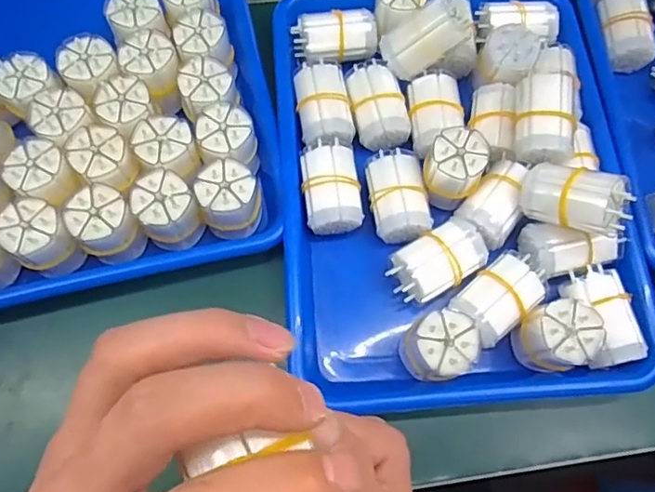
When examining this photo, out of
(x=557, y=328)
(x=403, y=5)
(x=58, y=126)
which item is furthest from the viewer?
(x=403, y=5)

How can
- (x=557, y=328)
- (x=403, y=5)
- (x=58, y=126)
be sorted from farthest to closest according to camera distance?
(x=403, y=5) > (x=58, y=126) > (x=557, y=328)

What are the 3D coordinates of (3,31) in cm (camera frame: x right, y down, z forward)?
(-27.8, -18.5, 48.8)

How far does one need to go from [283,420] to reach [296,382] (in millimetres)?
12

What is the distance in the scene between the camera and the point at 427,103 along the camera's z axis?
0.415 metres

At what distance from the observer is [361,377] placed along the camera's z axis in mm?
385

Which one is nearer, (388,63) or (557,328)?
(557,328)

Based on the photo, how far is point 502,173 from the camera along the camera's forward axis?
1.312 ft

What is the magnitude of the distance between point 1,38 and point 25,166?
19.5 centimetres

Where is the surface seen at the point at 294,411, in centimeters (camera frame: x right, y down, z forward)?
(-0.9, 4.6, 16.2)

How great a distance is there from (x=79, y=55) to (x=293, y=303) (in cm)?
22.8

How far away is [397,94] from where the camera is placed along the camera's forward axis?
418 mm

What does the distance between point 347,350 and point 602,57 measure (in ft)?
1.012

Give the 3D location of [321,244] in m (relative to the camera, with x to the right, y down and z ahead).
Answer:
(-0.004, -0.002, 0.412)

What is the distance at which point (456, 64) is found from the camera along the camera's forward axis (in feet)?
1.450

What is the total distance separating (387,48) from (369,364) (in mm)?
227

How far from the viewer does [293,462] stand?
0.507 feet

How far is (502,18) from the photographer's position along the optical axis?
1.446ft

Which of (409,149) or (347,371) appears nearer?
(347,371)

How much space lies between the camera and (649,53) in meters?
0.445

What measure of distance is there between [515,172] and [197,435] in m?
0.310

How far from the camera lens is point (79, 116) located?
381mm

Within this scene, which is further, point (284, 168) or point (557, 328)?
point (284, 168)
